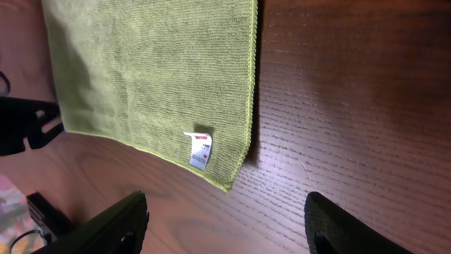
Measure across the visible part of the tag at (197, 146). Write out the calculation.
True size ≈ 3.2 cm
Opposite edges: (197, 167), (198, 132)
Apparent size = √((198 − 197)² + (167 − 132)²) = 35 px
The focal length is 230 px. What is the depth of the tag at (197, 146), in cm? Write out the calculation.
Distance from the camera = focal length × true size / apparent size = 230 × 3.2 / 35 = 21.0 cm
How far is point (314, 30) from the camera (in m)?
0.130
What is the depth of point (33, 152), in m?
0.477
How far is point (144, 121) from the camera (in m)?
0.236
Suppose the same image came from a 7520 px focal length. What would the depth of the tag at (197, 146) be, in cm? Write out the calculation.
Distance from the camera = focal length × true size / apparent size = 7520 × 3.2 / 35 = 687.5 cm
